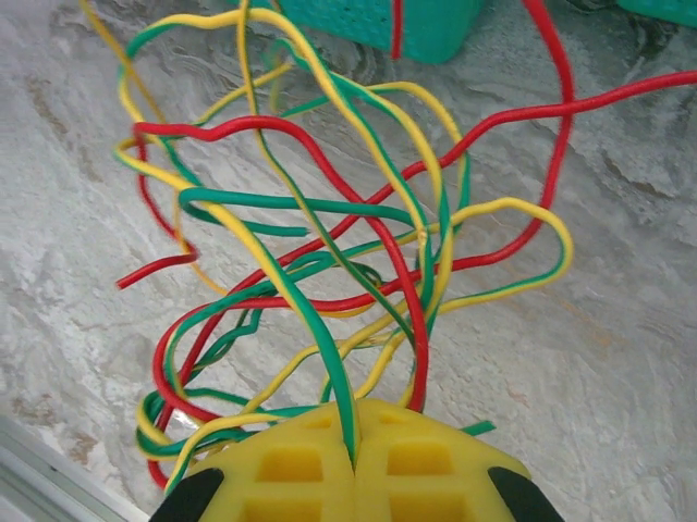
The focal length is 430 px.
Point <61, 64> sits 32cm from the camera.
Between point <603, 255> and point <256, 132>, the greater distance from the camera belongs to point <256, 132>.
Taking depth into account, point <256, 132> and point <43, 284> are 18cm apart.
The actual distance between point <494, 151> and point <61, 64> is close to 33cm.
